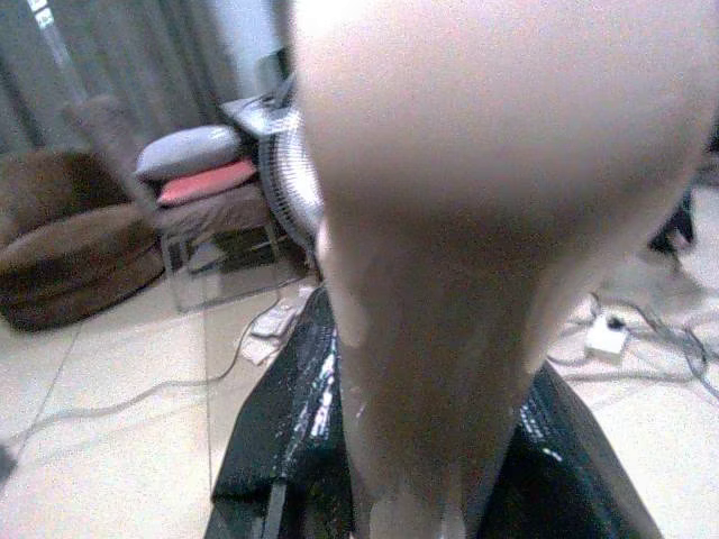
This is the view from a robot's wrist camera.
Which one is deeper in the image, the surface at [634, 393] or the broom handle at pixel [451, 225]?

the surface at [634, 393]

How far is the surface at [283, 110] from me, looking through this camera? No need to be exact.

34 in

Range to the surface at [592, 165]? No need to be exact.

2 in

I wonder if the surface at [601, 143] is further away from the camera than the surface at [278, 190].

no

